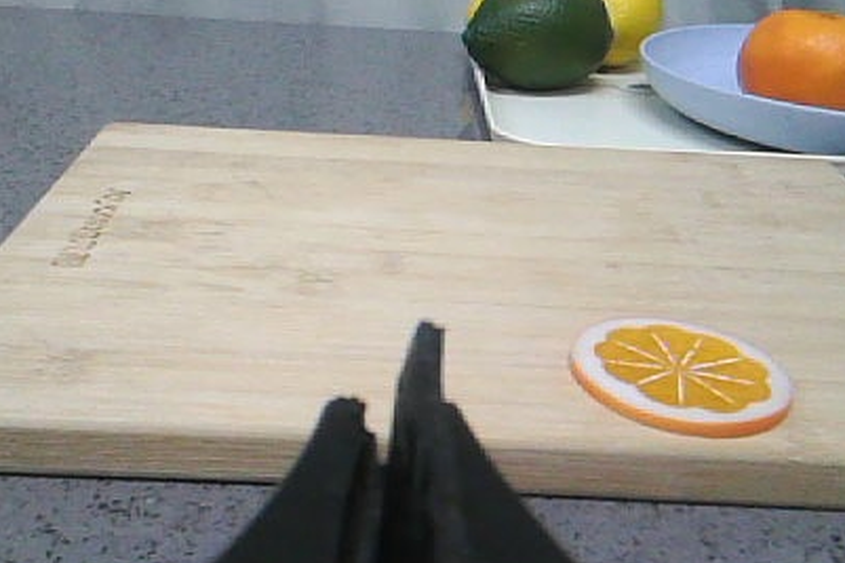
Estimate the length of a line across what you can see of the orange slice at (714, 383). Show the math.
Actual span ≈ 5.8 cm
Edge pixels: (571, 355), (792, 399)
Apparent span = √((792 − 571)² + (399 − 355)²) = 225 px
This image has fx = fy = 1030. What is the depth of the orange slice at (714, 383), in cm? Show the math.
Distance from the camera = focal length × actual span ÷ apparent span = 1030 × 5.8 ÷ 225 = 26.6 cm
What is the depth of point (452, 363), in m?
0.290
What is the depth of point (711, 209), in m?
0.412
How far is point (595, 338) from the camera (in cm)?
29.8
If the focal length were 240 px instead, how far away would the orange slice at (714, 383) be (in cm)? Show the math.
Distance from the camera = focal length × actual span ÷ apparent span = 240 × 5.8 ÷ 225 = 6.2 cm
